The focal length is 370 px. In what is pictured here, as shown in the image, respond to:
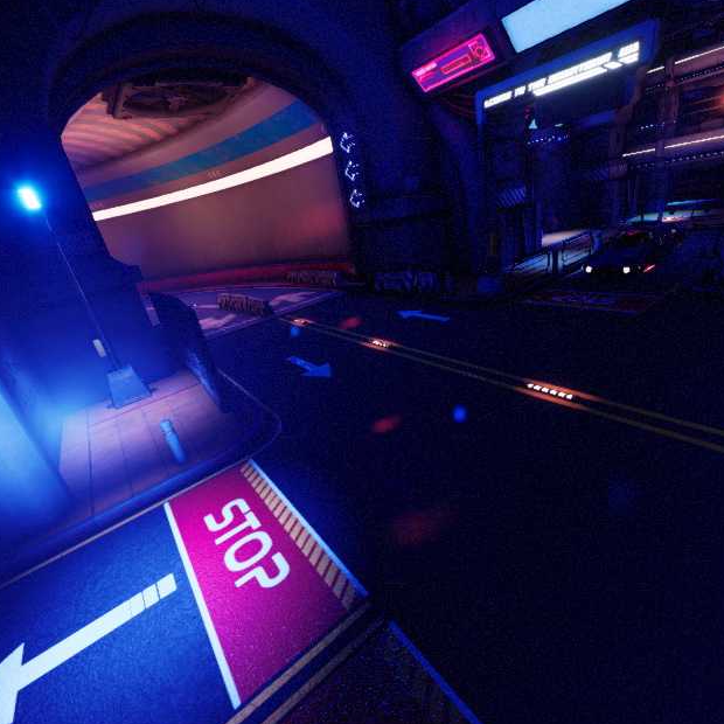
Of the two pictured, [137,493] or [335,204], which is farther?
[335,204]

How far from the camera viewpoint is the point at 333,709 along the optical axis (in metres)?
3.80

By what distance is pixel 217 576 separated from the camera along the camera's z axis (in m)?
5.57

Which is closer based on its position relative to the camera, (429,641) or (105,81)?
(429,641)

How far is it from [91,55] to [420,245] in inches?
574

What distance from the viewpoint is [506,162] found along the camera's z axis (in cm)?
1967

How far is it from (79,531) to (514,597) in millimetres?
7458

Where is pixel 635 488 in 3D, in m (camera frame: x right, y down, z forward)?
(4.16, 1.93, 5.60)

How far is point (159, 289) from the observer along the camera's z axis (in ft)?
126

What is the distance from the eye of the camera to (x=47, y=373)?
11.6m

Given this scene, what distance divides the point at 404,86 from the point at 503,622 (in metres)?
20.5

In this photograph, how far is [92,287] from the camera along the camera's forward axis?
38.2 feet

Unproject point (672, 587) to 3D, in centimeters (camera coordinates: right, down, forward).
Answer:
(358, 261, 425)

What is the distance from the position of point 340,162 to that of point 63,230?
1458cm

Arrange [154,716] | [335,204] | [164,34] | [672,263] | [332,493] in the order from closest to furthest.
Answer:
1. [154,716]
2. [332,493]
3. [164,34]
4. [672,263]
5. [335,204]

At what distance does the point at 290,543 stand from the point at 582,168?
3185 centimetres

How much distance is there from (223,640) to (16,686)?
2600 millimetres

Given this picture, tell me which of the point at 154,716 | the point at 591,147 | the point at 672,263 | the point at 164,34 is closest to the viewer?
the point at 154,716

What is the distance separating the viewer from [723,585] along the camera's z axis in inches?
164

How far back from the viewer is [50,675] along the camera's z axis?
4676mm

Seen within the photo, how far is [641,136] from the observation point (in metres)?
27.2

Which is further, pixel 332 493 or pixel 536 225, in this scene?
pixel 536 225

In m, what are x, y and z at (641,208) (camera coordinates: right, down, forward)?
(21.41, -11.72, 28.52)
